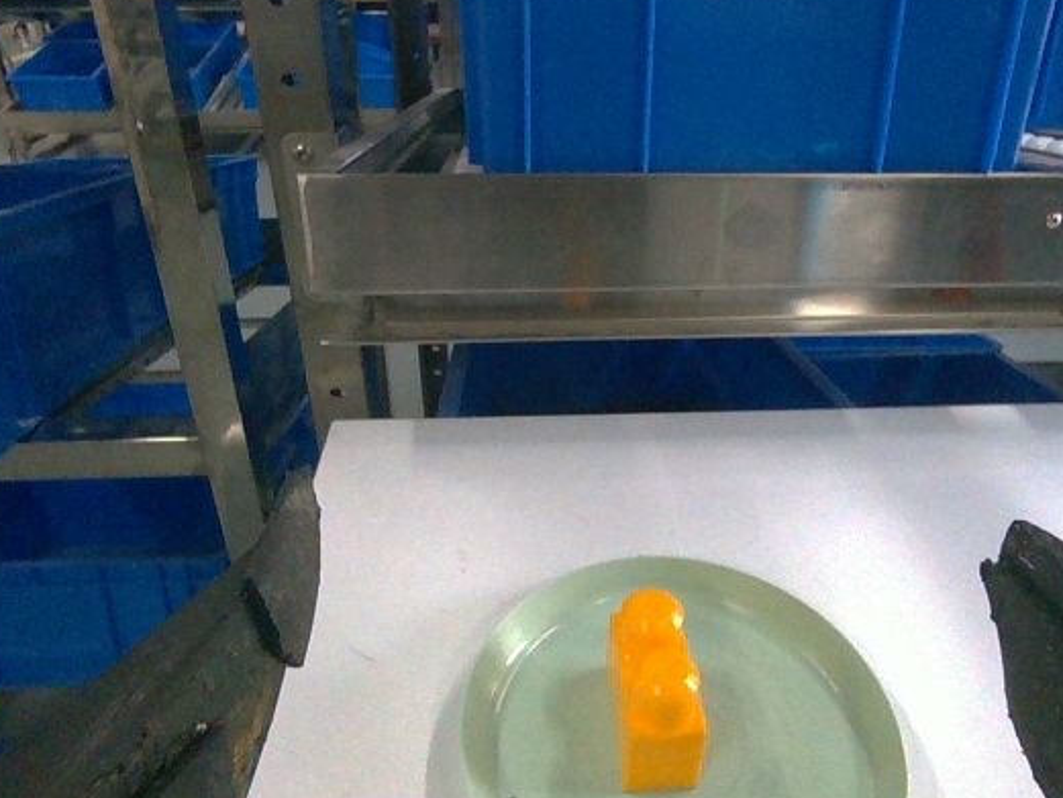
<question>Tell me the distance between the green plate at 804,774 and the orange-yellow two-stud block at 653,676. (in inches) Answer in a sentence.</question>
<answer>The estimated distance from the orange-yellow two-stud block at 653,676 to the green plate at 804,774 is 3.3 inches.</answer>
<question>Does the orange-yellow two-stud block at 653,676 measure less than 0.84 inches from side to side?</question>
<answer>no</answer>
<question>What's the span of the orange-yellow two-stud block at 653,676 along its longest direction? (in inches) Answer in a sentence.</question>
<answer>Tip to tip, the orange-yellow two-stud block at 653,676 measures about 3.1 inches.</answer>
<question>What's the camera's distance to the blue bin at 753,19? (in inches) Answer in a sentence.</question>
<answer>The z-distance from the camera to the blue bin at 753,19 is 17.2 inches.</answer>
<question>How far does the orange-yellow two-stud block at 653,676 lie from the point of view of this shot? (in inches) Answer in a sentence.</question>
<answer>Looking through the camera, the orange-yellow two-stud block at 653,676 is about 12.6 inches away.</answer>
